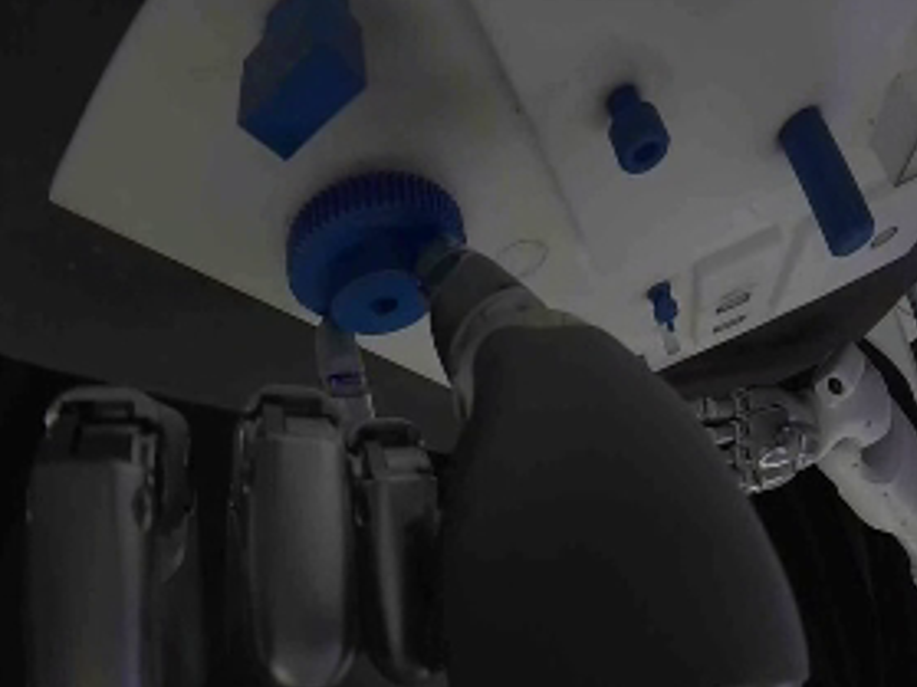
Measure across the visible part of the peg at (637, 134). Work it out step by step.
True size ≈ 1.8 cm
Opposite edges: (621, 84), (649, 168)
Apparent size = sqrt((649 - 621)^2 + (168 - 84)^2) = 89 px
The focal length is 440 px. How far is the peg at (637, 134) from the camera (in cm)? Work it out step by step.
Distance = focal length * true size / apparent size = 440 * 1.8 / 89 = 8.9 cm
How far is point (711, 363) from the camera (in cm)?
40.5
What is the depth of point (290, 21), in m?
0.069
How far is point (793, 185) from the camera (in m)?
0.161
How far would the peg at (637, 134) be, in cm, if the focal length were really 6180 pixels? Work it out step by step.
Distance = focal length * true size / apparent size = 6180 * 1.8 / 89 = 125.0 cm
